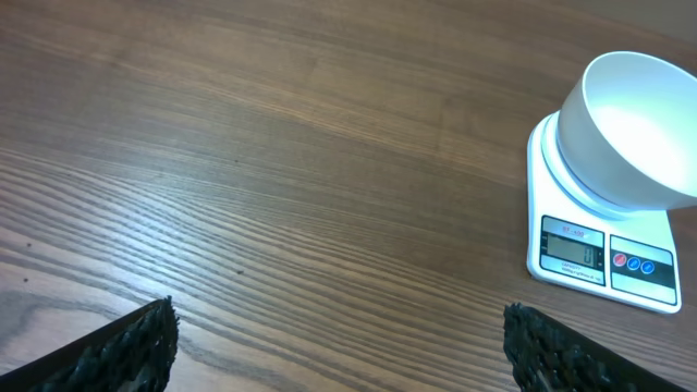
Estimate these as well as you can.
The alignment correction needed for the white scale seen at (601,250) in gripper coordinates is 9.7 inches to the right and 4.9 inches down.
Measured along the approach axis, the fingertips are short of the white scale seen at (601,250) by 8.4 inches.
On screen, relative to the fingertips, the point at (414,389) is lower.
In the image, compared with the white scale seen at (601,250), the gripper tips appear lower.
